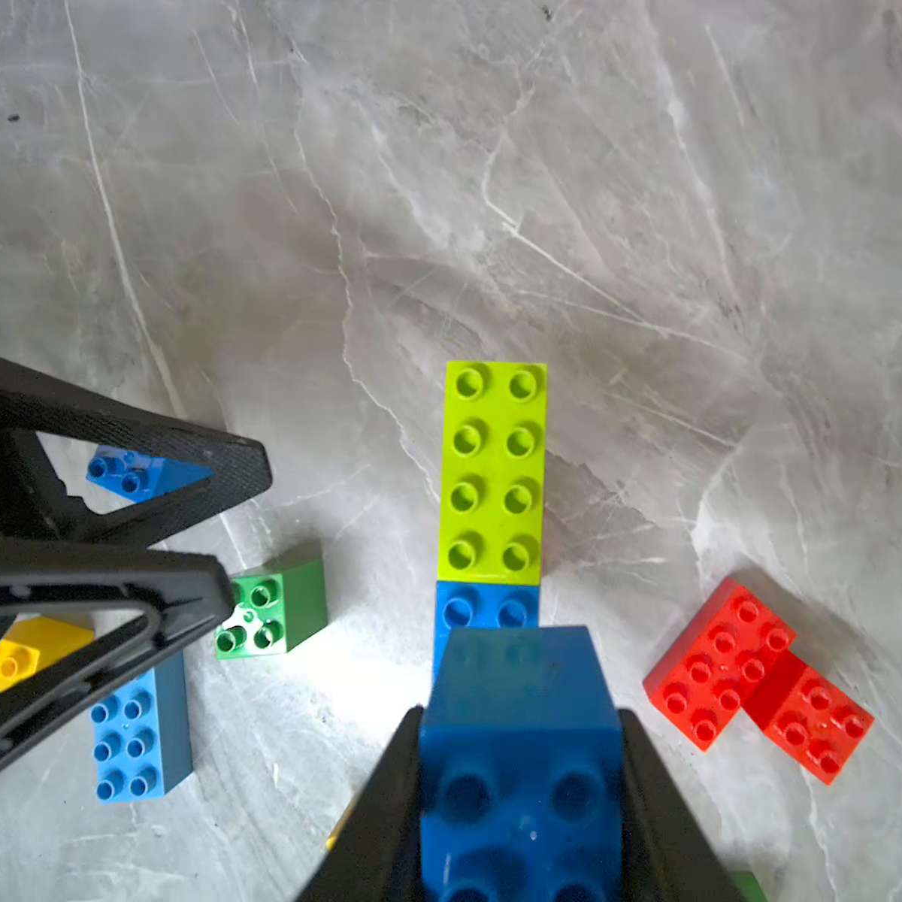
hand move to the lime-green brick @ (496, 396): 0.9 cm to the left, 3.2 cm up, 8.3 cm forward
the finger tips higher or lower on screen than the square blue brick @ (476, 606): lower
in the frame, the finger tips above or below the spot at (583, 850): above
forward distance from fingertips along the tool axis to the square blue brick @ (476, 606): 5.5 cm
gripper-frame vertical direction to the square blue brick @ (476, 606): down
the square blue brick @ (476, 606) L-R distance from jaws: 1.5 cm to the left
